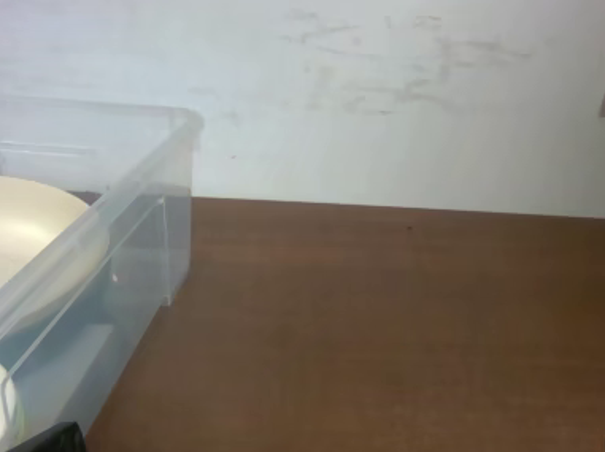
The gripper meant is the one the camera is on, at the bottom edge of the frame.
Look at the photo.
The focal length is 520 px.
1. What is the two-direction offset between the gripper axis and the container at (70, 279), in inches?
Left: 4.9 inches; down: 1.4 inches
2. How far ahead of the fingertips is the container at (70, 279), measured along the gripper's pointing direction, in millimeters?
141 millimeters
